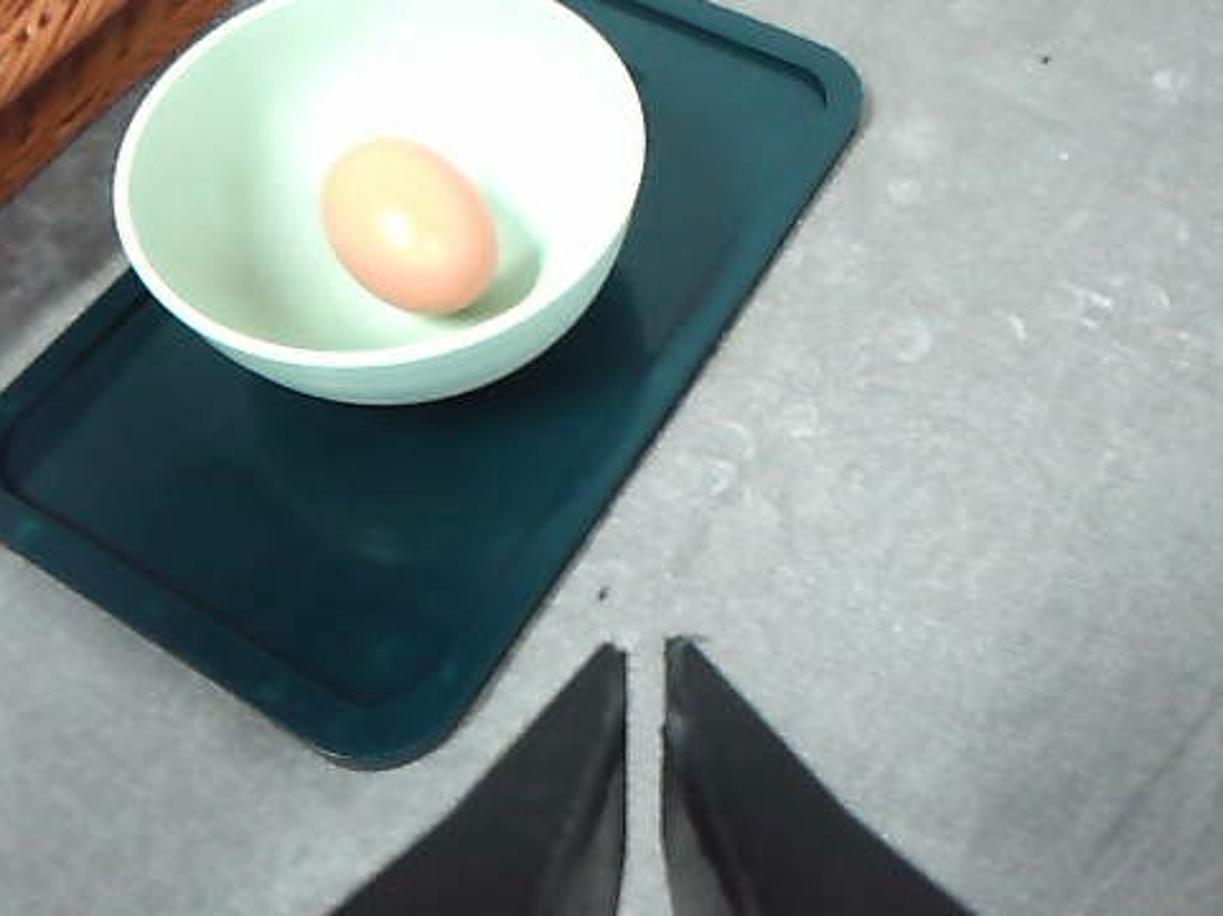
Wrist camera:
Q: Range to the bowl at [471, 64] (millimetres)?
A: 331 millimetres
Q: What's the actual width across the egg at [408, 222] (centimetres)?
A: 6 centimetres
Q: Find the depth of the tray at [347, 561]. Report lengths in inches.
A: 12 inches
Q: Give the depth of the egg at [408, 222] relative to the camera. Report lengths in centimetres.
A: 31 centimetres
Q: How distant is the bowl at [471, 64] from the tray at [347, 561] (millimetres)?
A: 145 millimetres
